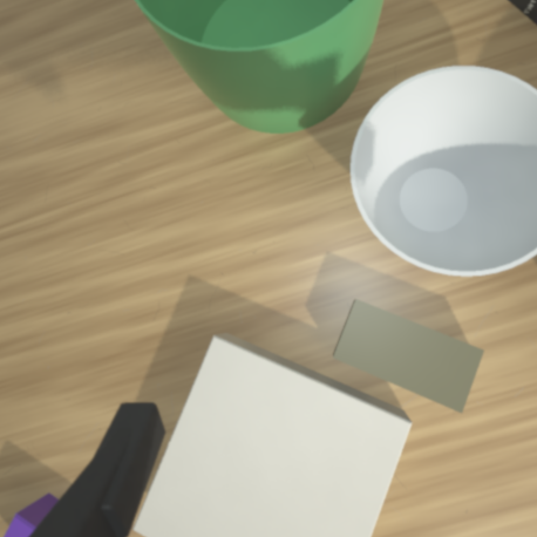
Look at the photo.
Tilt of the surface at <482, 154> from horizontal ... 58 degrees
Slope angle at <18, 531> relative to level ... 0 degrees
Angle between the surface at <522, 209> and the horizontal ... 60 degrees
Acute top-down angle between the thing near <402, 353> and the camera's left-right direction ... 23 degrees
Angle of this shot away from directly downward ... 12 degrees
